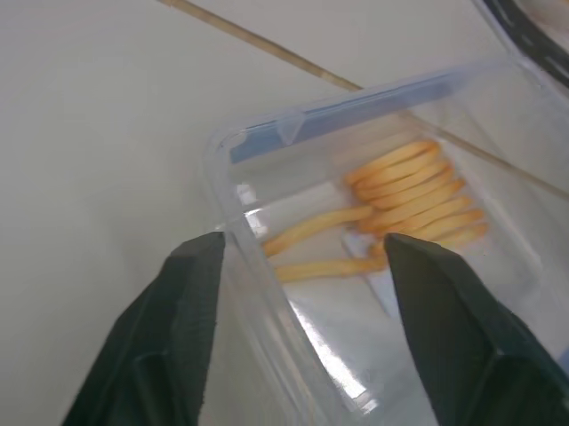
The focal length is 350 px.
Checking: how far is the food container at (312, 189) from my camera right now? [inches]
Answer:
About 6.5 in
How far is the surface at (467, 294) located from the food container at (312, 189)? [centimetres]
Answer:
About 10.6 cm
